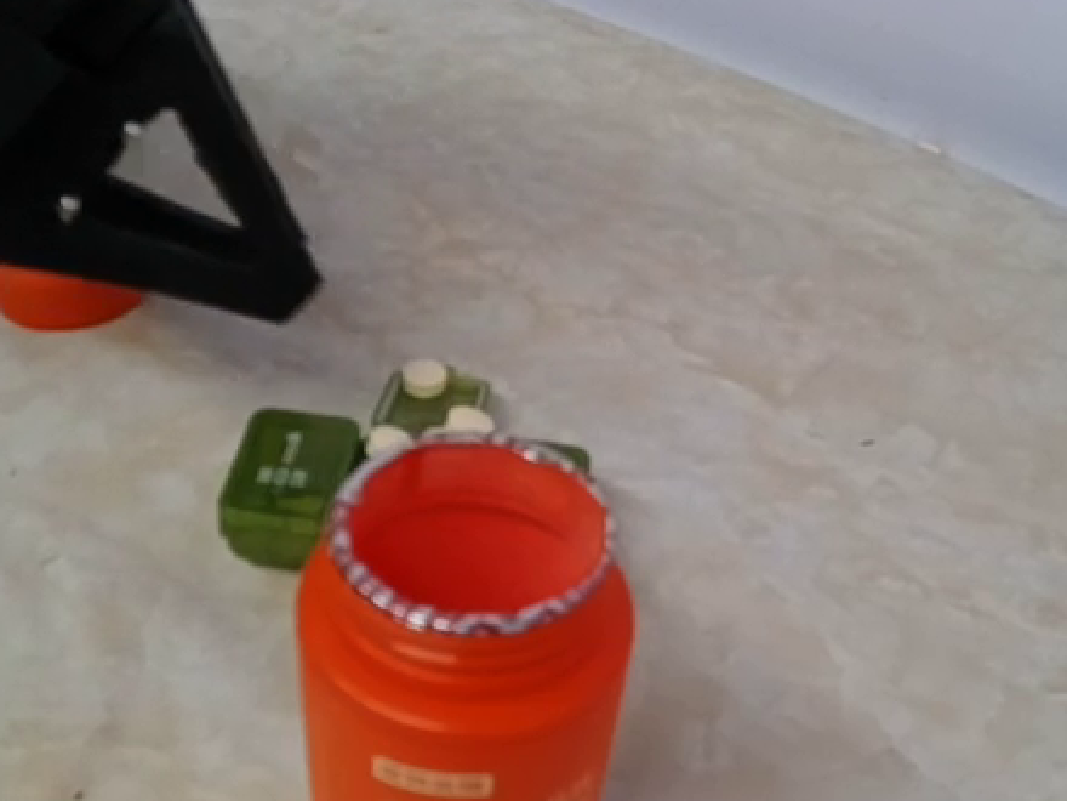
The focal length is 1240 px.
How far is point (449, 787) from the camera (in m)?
0.18
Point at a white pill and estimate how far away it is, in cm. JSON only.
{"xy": [423, 377], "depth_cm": 34.2}
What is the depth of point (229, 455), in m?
0.33
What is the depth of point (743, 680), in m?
0.30
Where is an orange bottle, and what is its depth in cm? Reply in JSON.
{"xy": [466, 625], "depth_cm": 16.5}
